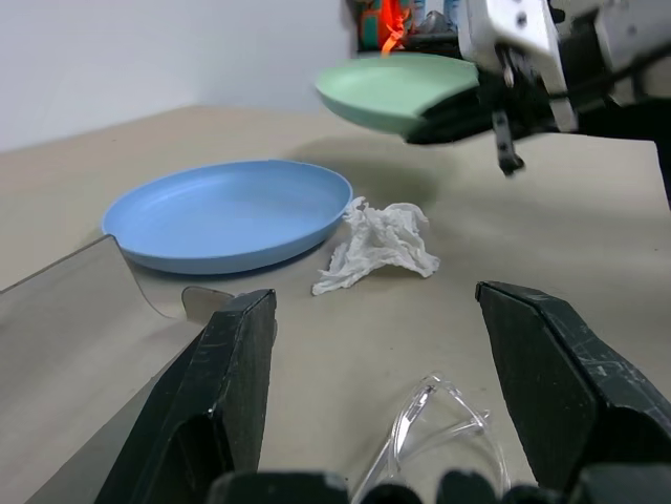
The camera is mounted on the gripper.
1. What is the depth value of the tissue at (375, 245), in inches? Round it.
Estimated at 11 inches.
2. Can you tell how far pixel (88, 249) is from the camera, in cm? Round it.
Depth: 22 centimeters.
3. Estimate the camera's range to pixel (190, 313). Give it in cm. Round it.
Around 23 centimeters.
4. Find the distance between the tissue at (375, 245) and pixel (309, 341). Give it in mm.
~85 millimeters
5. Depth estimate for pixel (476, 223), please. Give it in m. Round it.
The depth is 0.33 meters.
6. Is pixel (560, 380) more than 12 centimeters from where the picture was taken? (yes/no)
No.
